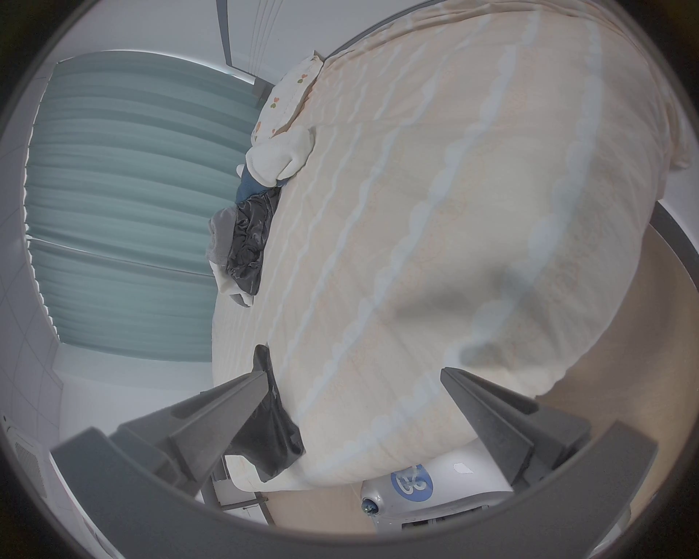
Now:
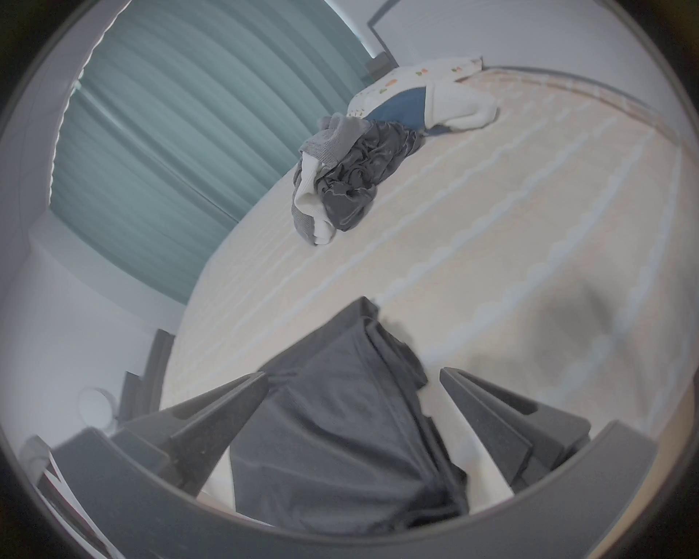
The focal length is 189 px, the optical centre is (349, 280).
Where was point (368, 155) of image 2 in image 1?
[246, 234]
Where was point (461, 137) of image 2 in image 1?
[294, 183]
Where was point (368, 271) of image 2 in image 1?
[264, 324]
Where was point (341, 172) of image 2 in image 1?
[233, 261]
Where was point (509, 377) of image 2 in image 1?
[298, 382]
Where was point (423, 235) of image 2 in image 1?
[274, 296]
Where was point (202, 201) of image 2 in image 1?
[184, 275]
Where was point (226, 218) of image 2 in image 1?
[211, 278]
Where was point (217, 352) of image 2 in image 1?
hidden
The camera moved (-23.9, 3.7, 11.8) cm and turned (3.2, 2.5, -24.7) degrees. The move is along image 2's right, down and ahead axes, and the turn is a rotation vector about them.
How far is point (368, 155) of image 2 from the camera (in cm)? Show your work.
Match in image 1: (246, 234)
Lens distortion: too large to triangulate
Depth by eye: about 30.5 cm
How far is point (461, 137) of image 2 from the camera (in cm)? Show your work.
Match in image 1: (294, 183)
Lens distortion: too large to triangulate
Depth by eye: about 25.3 cm
